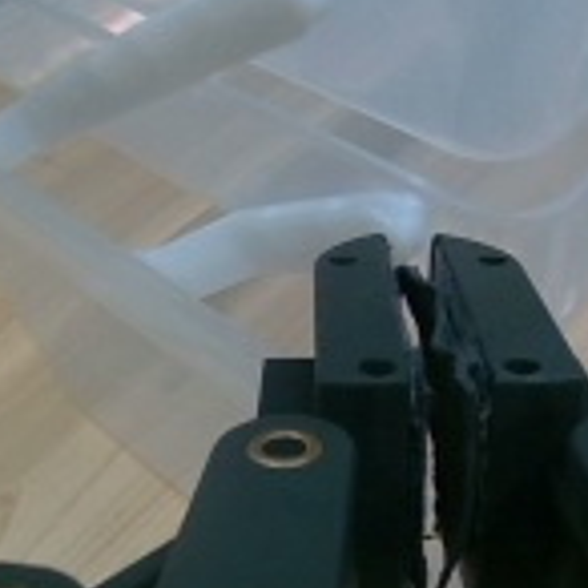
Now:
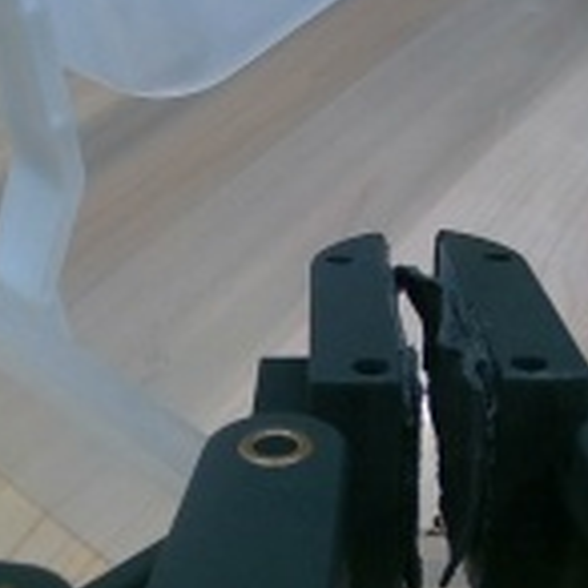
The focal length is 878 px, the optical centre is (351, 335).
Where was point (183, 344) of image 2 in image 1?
[246, 299]
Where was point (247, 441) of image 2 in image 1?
on the gripper
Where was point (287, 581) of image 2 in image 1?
on the gripper
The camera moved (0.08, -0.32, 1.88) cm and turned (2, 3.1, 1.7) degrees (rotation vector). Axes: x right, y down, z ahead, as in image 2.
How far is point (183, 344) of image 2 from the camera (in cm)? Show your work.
Same point in image 1: (246, 299)
Lens distortion: small
Without the rotation = (246, 299) rotated by (-2, -3.1, -1.7) degrees = (197, 333)
Shift in x = 197 − 183 = 14 px
Pixels from centre = 197 − 351 = -154 px
Depth = (focal length × move right − pixels from centre × move ahead) ÷ shift = (878 × 0.08 − (-154) × 1.88) ÷ 14 = (70.24 − (-289.52)) ÷ 14 = 359.76 ÷ 14 = 25.7 cm
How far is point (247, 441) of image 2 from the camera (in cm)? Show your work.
Same point in image 1: it moves with the camera, so can't triangulate
Estimated depth ≈ 7.9 cm
